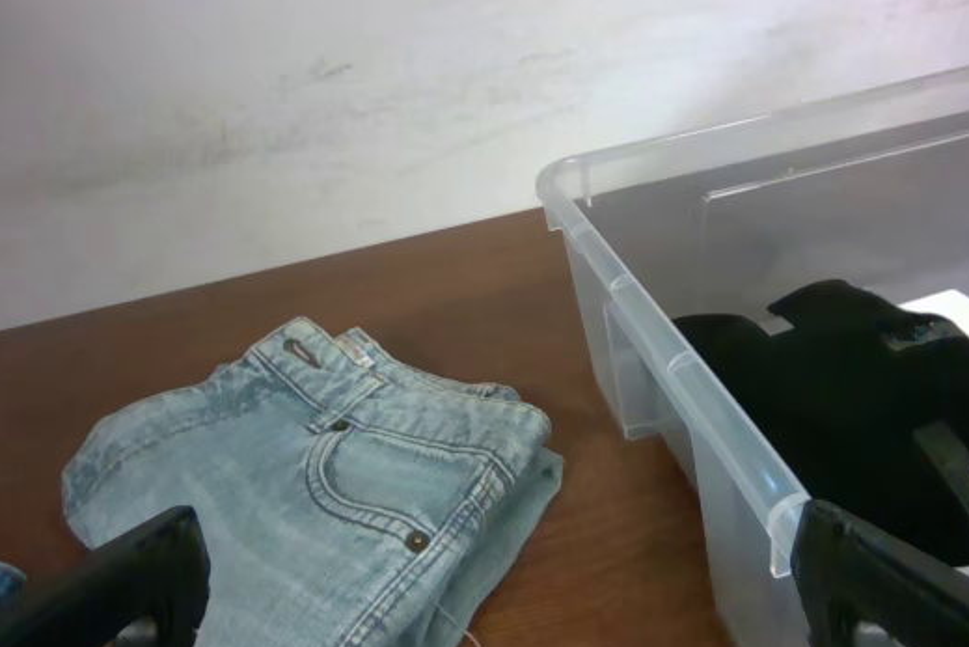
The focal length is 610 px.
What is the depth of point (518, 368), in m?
0.414
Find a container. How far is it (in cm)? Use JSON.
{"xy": [910, 189], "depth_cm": 37.8}
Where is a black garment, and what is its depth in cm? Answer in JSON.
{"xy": [841, 383], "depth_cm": 25.4}
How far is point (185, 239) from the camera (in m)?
0.599
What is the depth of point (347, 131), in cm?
57.2
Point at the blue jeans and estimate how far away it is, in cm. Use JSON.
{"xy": [364, 472], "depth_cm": 30.0}
